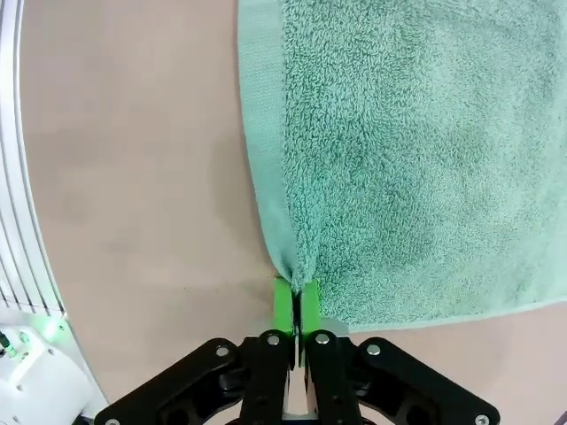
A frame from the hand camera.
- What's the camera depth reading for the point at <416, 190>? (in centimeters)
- 13.8 centimetres
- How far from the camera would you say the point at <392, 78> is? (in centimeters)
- 11.9 centimetres
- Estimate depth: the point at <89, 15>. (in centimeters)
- 10.3 centimetres
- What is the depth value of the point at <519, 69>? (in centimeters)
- 11.5 centimetres
